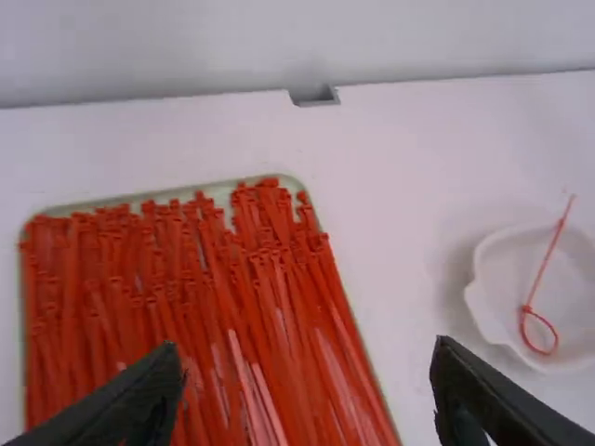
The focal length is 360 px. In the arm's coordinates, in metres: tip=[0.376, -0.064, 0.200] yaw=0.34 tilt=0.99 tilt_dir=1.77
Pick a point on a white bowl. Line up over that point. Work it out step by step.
White bowl: at (509, 255)
Spot straight below the gripper: (247, 407)
Error right in the image ≈ 0.292 m
Error up in the image ≈ 0.164 m
Image right, in the arm's axes = (cos(yaw), sin(yaw)) = (cos(0.34), sin(0.34)) = (0.943, 0.333)
Image up, in the arm's axes = (-sin(yaw), cos(yaw)) = (-0.333, 0.943)
Move = error right × image right + error up × image up = 0.292 × (0.943, 0.333) + 0.164 × (-0.333, 0.943) = (0.221, 0.252) m
Target = tip + move = (0.376, -0.064) + (0.221, 0.252) = (0.597, 0.188) m
Distance to move = √(0.221² + 0.252²) = 0.335 m
Lined up before moving (within 0.02 m)? 0.335 ≥ 0.02, so no
